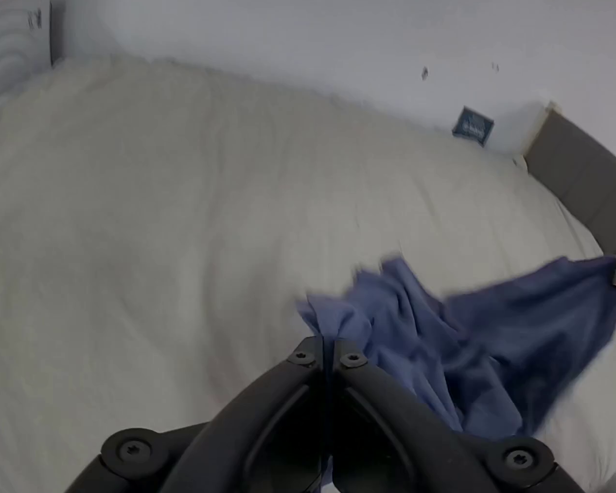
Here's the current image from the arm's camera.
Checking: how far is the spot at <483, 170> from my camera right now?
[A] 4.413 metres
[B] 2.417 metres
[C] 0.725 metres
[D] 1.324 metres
[C] 0.725 metres
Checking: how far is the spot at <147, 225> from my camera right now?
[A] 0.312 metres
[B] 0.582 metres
[A] 0.312 metres
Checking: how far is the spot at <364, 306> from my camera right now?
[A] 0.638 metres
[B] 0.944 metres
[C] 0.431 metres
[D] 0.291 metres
[D] 0.291 metres
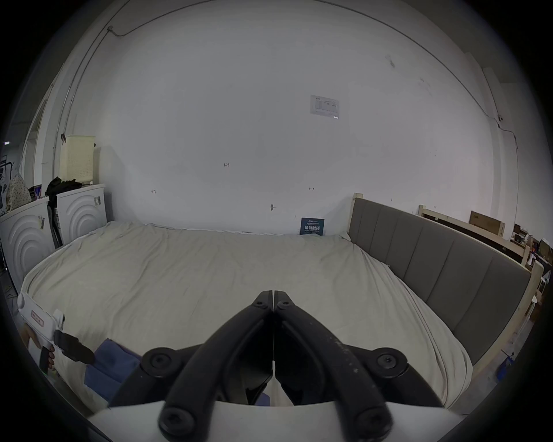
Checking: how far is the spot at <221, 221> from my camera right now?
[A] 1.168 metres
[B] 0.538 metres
[A] 1.168 metres
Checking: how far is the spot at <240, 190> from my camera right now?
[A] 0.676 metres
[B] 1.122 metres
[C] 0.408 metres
[B] 1.122 metres
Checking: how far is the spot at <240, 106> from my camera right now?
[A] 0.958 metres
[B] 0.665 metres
[A] 0.958 metres
